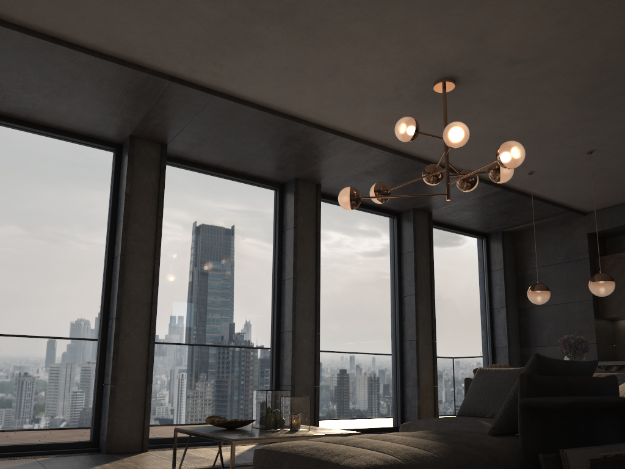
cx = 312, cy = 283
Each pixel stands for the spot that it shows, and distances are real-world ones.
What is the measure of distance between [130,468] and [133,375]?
1174mm

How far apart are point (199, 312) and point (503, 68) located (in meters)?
3.68

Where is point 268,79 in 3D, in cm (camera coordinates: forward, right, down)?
(438, -36, -166)

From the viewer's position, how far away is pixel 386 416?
6.98 meters

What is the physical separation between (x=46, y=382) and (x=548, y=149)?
5.41 metres

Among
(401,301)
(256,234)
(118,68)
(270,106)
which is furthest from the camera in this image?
(401,301)

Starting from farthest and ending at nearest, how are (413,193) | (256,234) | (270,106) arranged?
(413,193), (256,234), (270,106)

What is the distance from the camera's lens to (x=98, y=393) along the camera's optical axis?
5020 millimetres

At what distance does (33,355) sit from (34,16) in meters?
2.77

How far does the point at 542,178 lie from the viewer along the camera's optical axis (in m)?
6.42

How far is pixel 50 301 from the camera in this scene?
16.2 ft

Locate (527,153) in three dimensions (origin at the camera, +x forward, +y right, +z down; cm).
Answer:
(573, 229, -139)

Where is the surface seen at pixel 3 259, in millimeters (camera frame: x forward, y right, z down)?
(4778, -2740, -214)

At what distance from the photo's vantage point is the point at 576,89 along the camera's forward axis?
4.49m

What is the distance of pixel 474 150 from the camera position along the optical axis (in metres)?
5.67

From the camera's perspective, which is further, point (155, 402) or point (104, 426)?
point (155, 402)

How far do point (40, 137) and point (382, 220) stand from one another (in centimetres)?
427

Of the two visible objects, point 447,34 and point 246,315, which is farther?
point 246,315

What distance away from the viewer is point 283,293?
6252 millimetres

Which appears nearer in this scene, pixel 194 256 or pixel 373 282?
pixel 194 256

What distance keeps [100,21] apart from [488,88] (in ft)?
9.94

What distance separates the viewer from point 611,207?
24.2ft

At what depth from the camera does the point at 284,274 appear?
628cm
